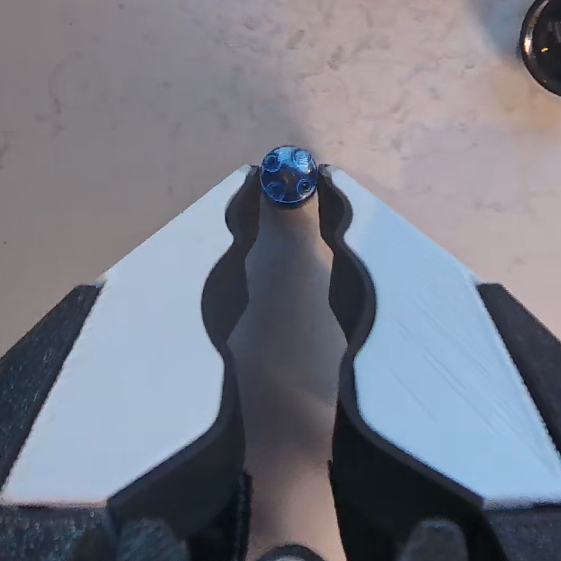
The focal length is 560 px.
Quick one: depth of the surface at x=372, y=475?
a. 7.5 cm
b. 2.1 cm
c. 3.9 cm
a

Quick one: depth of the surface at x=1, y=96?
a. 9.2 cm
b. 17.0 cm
b

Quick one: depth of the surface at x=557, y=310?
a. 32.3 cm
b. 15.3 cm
b

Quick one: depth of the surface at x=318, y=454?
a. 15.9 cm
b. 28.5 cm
a

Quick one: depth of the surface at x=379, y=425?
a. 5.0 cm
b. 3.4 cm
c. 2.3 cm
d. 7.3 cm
d

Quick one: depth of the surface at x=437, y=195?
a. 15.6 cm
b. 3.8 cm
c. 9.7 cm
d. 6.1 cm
a

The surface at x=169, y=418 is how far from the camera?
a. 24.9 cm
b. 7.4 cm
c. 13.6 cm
b

